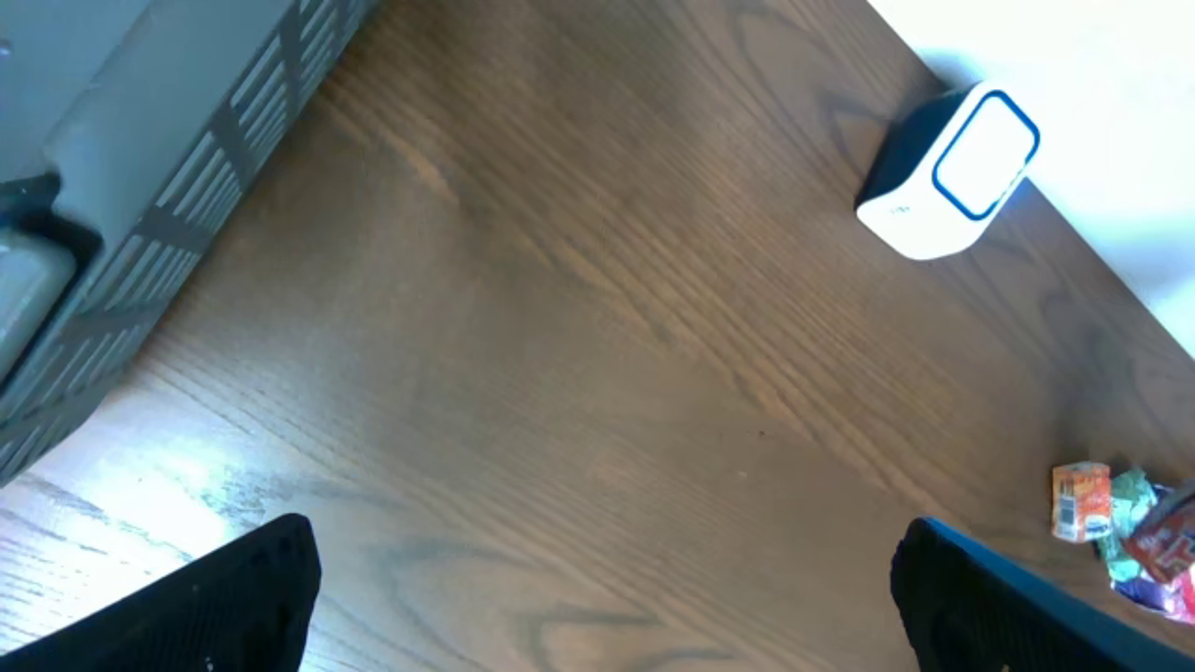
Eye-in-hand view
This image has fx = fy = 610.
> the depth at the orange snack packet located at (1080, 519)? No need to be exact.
61 cm.
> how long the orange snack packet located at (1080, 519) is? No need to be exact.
8 cm.
